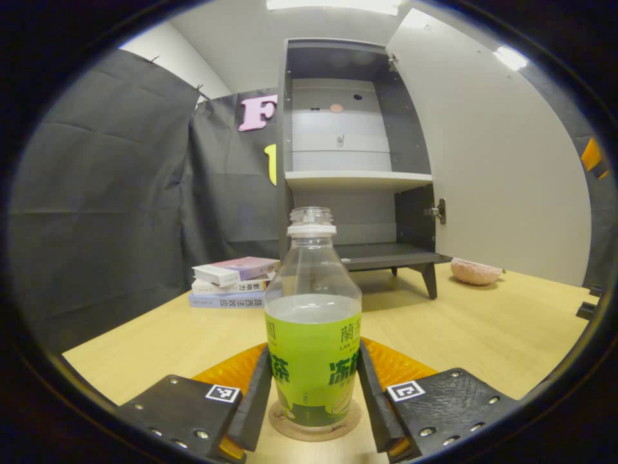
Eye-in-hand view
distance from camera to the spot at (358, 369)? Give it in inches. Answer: 4.1 in
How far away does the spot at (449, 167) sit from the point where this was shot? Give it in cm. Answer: 33.6 cm
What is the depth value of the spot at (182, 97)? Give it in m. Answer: 0.906 m
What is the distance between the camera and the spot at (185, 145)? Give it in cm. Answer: 98.6 cm
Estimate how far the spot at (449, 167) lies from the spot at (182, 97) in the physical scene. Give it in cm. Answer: 156.6 cm
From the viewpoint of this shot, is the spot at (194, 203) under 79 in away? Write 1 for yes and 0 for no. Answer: 1
